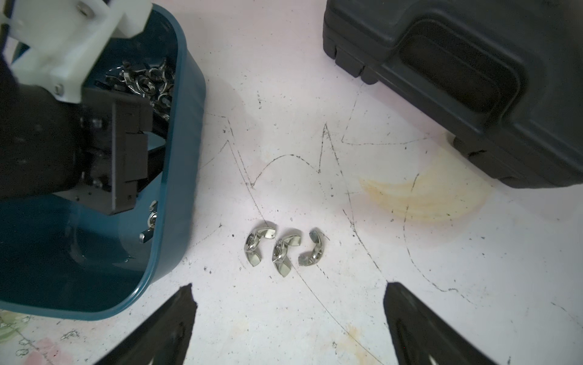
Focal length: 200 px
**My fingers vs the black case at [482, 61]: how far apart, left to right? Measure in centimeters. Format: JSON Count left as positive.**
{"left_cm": -15.1}

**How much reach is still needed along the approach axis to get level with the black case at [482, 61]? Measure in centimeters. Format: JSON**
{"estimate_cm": 12.0}

